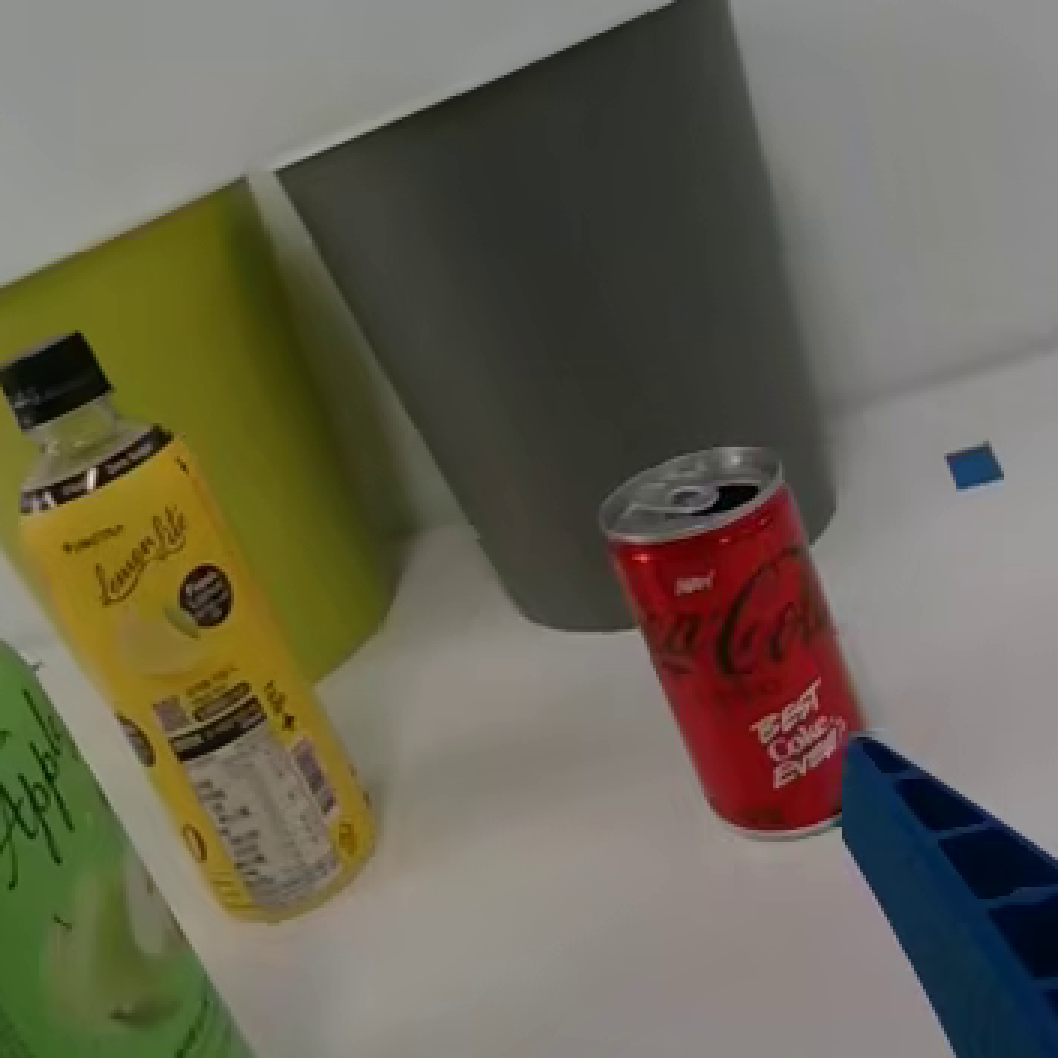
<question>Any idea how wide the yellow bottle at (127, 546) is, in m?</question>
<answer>about 0.058m</answer>
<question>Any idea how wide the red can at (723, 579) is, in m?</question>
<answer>about 0.050m</answer>
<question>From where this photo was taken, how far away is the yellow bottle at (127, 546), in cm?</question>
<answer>about 36.1cm</answer>
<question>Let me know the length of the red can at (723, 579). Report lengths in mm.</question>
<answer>about 113mm</answer>
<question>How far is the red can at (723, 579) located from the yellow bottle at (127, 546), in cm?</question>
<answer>about 17.7cm</answer>
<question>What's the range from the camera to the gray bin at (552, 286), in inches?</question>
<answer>about 17.1in</answer>
